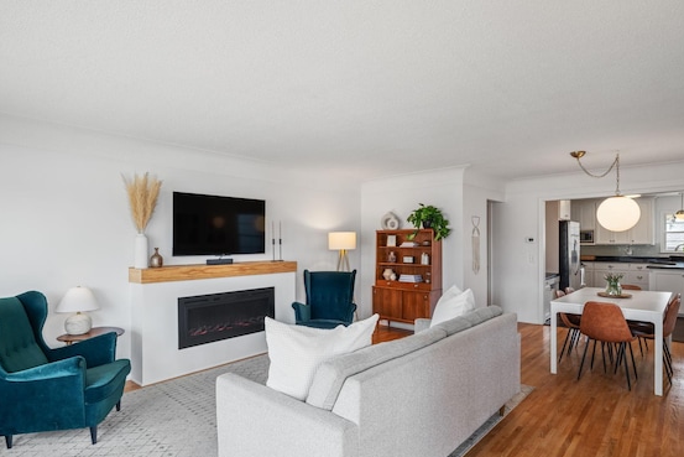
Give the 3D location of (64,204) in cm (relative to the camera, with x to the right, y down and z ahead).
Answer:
(-247, -21, 355)

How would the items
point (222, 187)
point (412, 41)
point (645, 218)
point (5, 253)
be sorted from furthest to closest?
point (645, 218), point (222, 187), point (5, 253), point (412, 41)

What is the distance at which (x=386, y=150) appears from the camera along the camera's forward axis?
451 cm

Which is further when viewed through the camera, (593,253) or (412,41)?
(593,253)

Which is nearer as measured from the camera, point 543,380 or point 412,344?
point 412,344

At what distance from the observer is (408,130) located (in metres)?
3.72

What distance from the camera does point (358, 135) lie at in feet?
12.7

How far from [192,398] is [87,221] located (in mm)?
1879

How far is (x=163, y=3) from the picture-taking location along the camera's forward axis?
1692 millimetres

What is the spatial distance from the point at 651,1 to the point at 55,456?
401cm

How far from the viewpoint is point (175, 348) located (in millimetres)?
4065

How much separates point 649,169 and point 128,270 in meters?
6.49

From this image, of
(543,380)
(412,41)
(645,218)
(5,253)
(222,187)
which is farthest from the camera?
(645,218)

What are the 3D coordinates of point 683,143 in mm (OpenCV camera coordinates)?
(3459, -864, 4187)

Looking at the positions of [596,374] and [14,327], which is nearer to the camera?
[14,327]

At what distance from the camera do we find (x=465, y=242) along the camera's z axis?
18.7 feet

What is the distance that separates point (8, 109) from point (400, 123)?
3.07m

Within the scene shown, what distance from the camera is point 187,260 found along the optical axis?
4.43 m

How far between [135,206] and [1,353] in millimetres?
1684

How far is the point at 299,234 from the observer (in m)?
5.72

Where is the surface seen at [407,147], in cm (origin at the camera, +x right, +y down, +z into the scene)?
(70, -87, 440)

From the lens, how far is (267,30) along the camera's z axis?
1920 millimetres

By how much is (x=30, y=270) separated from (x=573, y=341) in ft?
19.0
